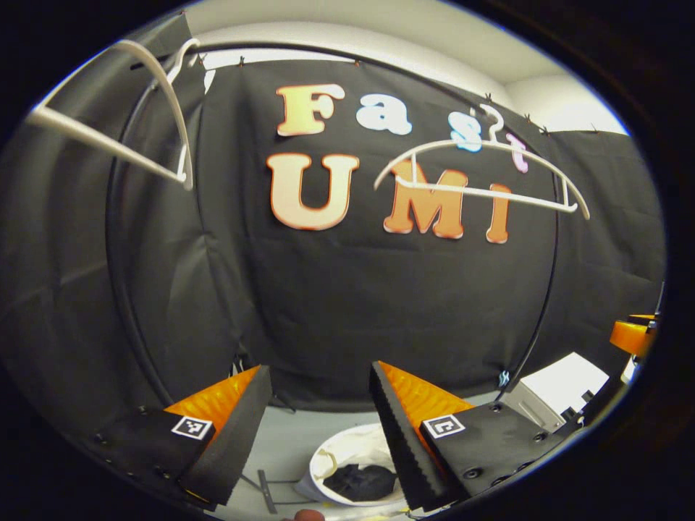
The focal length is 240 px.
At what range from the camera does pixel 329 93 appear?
68.1 centimetres

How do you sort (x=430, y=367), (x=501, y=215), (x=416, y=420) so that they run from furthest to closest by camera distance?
1. (x=430, y=367)
2. (x=501, y=215)
3. (x=416, y=420)

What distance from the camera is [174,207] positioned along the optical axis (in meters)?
0.58

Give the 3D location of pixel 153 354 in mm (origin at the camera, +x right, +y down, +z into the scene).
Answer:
(-576, 331, 460)

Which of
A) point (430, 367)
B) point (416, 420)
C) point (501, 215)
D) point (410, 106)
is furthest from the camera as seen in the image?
point (430, 367)

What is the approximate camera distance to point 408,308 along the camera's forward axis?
925mm

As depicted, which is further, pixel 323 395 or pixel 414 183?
pixel 323 395

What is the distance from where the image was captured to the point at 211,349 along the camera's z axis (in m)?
0.72

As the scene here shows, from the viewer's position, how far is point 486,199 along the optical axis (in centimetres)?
82.7

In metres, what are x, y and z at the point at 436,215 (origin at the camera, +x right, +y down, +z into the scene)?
(0.349, -0.198, 0.843)

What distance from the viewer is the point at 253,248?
2.780 feet

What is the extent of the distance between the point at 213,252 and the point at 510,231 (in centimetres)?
125.9

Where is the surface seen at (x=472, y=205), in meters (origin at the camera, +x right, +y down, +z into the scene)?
(0.520, -0.252, 0.832)

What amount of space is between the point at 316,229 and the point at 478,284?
74.4cm

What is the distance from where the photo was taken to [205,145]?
0.65 m

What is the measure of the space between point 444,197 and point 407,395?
34.66 inches

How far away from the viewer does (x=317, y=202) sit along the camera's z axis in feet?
2.67

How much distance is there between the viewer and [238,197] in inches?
30.88

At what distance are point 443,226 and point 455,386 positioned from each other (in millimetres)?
1042

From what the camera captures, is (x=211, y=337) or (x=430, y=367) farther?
(x=430, y=367)

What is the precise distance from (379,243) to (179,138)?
0.87m

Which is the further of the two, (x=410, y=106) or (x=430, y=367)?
(x=430, y=367)

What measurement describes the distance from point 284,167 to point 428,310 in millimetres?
865
